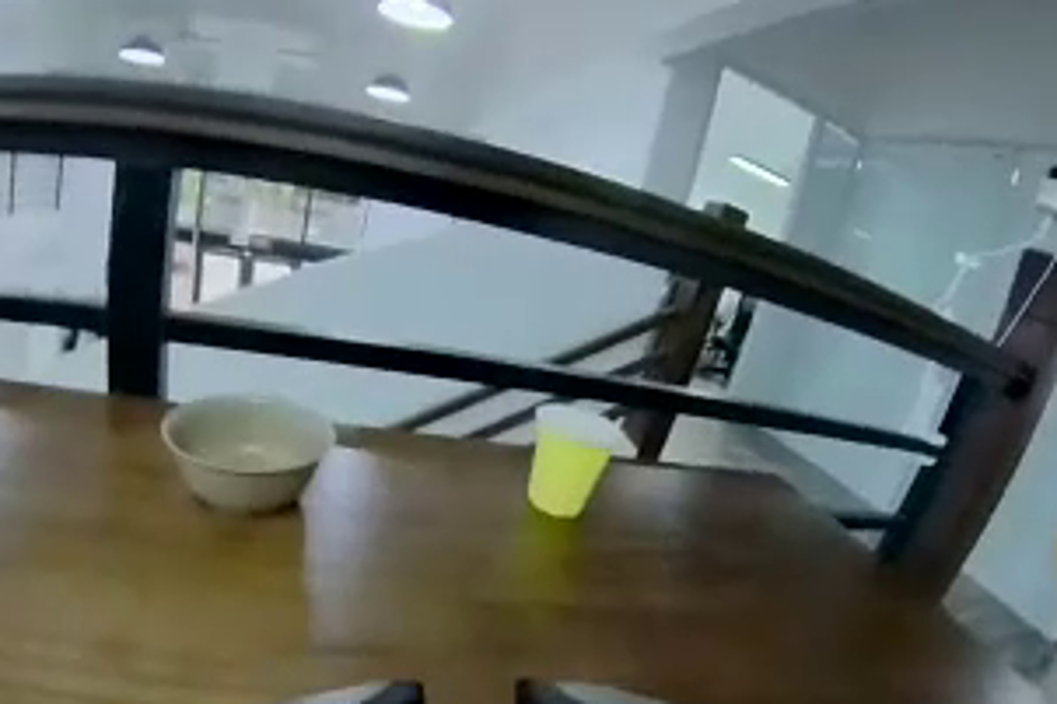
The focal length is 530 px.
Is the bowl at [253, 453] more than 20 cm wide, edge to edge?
No.
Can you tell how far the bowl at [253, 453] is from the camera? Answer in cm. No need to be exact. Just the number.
41
